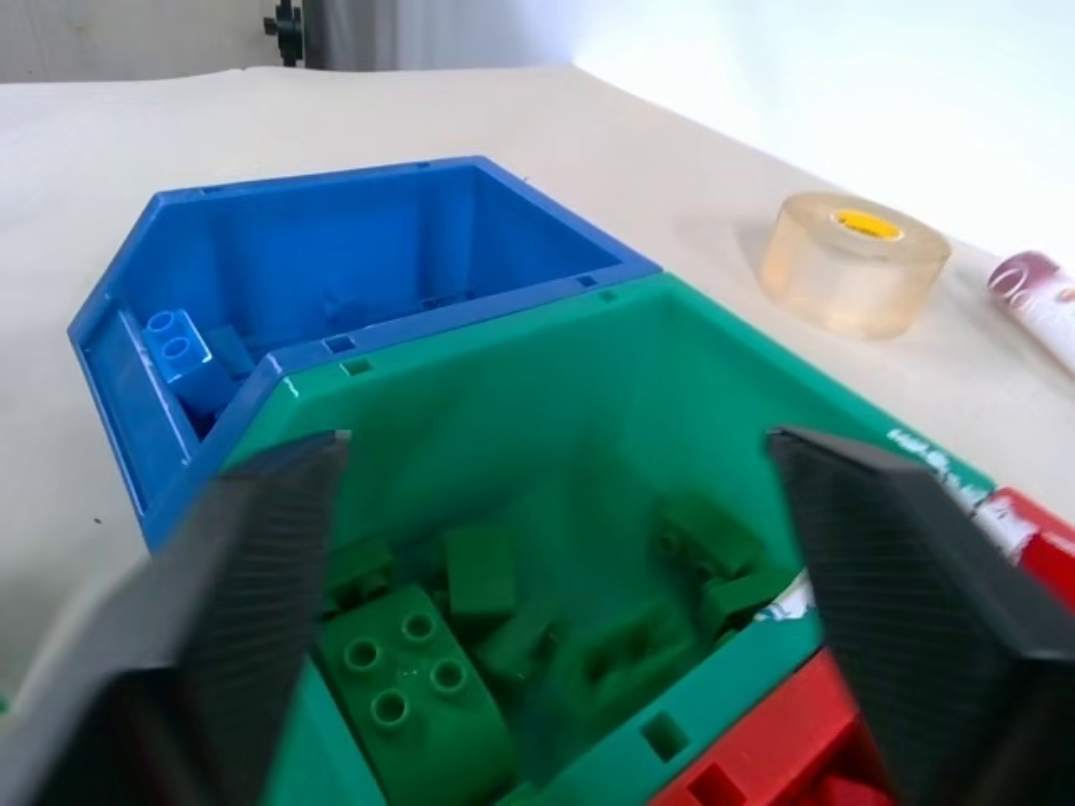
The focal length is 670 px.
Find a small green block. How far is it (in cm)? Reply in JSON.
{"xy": [699, 536], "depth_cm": 23.2}
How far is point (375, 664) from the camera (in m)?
0.170
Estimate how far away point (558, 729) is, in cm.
18.8
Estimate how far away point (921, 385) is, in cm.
37.7
